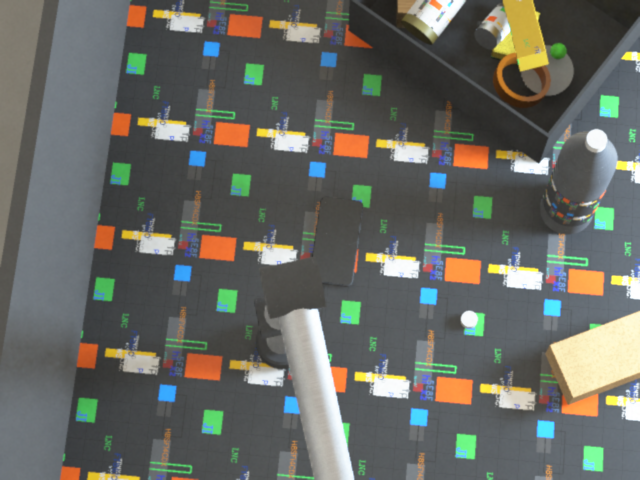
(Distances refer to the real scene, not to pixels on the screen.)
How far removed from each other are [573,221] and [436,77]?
333 millimetres

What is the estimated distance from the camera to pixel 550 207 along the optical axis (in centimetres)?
268.3

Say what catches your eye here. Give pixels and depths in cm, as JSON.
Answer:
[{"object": "bottle", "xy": [493, 28], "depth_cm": 274.5}]

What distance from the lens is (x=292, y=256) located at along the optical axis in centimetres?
273.3

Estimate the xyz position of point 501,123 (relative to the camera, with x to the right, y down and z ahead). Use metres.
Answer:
(0.298, -0.192, 2.750)

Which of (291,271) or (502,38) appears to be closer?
(291,271)

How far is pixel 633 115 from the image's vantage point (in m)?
2.813

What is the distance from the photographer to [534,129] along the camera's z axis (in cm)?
268.2

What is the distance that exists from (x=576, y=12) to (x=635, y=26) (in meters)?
0.162

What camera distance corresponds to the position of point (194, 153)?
278.9cm

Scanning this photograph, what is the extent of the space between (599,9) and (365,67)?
41.7cm

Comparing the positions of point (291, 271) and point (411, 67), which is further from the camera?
point (411, 67)

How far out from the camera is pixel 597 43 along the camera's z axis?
2852mm

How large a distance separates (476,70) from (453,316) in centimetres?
43.5

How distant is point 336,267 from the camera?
2.718 metres

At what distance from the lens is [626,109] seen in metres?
2.817

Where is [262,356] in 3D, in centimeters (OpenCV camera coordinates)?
(-9.1, 18.4, 264.7)

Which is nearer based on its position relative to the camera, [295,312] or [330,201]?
[295,312]
